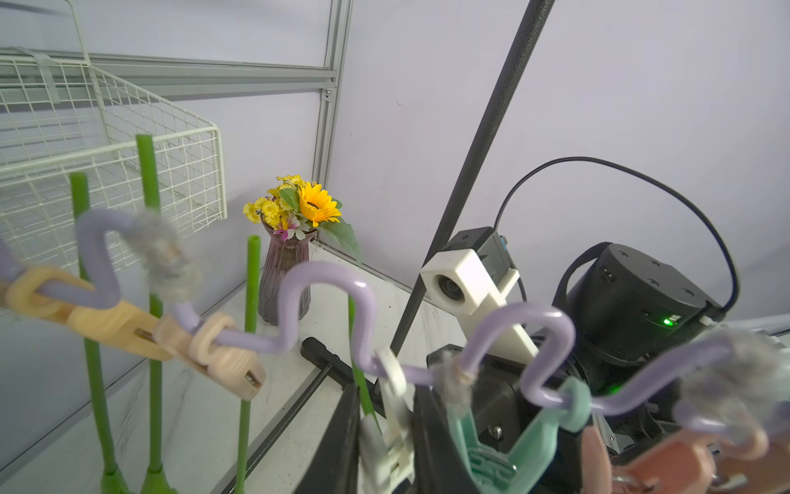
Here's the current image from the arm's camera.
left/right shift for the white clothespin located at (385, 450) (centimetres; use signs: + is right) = -0.1
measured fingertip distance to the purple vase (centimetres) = 42.1
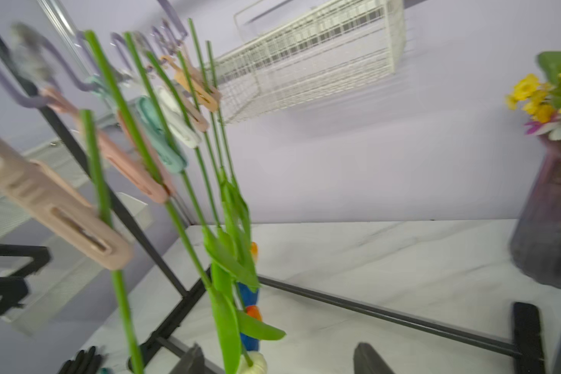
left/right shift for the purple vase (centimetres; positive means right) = 35.5
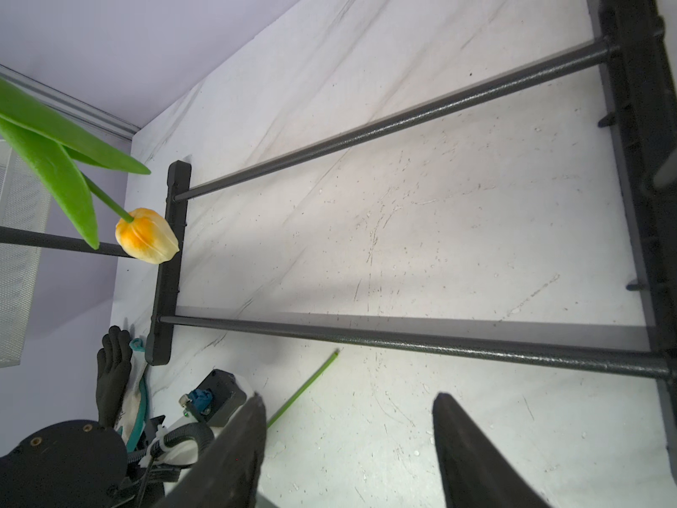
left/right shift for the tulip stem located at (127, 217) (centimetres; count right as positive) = -16.3
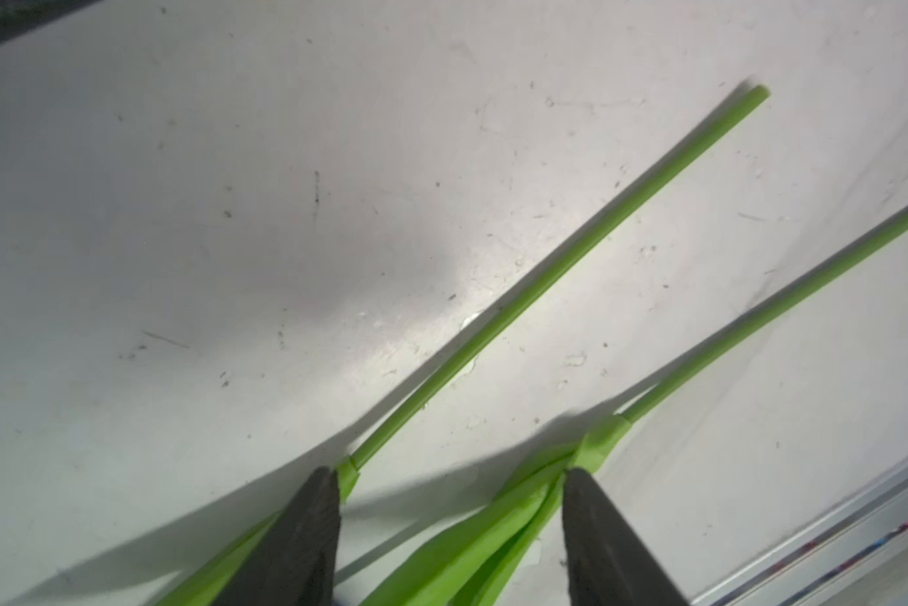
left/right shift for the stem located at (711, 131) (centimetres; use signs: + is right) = 8.0
